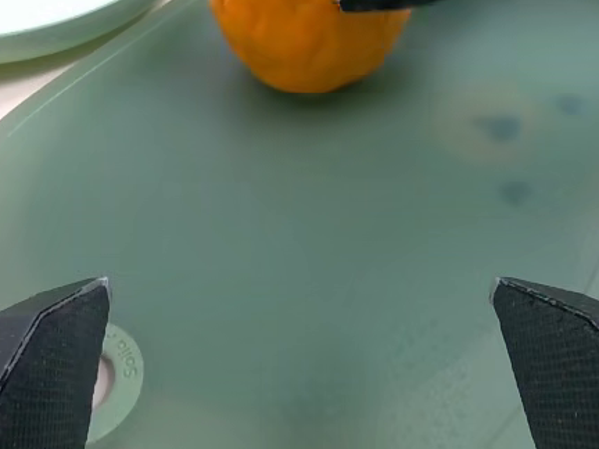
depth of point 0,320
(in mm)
72 millimeters
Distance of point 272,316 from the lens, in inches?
6.0 inches
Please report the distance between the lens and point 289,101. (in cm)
21.0 centimeters
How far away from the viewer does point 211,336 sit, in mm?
148 millimeters
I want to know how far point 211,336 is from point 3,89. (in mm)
150 millimeters
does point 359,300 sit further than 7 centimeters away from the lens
yes
